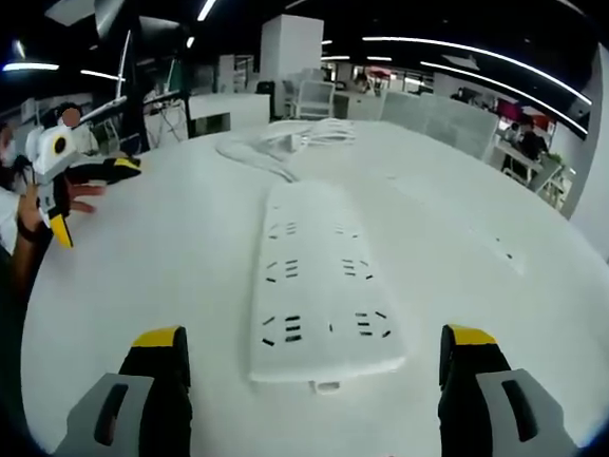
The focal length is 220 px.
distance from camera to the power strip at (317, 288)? ~13.6 cm
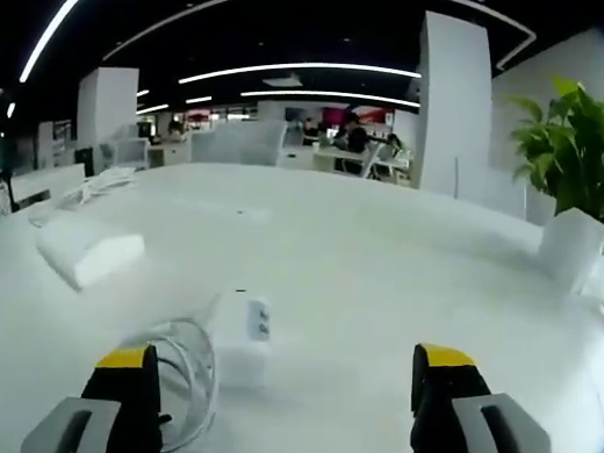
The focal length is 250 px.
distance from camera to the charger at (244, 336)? ~10.4 cm
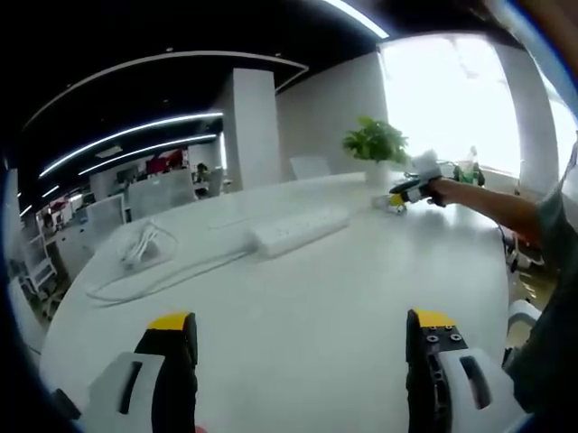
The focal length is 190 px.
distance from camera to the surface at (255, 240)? ~29.9 cm
